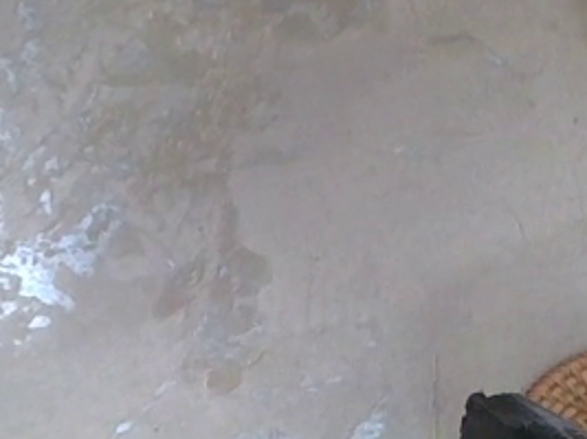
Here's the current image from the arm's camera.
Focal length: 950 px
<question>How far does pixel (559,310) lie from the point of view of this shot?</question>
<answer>15.4 in</answer>
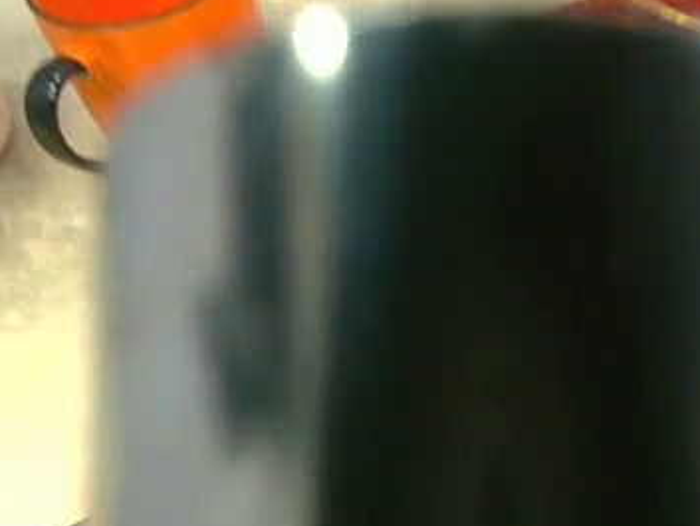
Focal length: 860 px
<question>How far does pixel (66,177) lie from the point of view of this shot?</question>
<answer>16.7 in</answer>
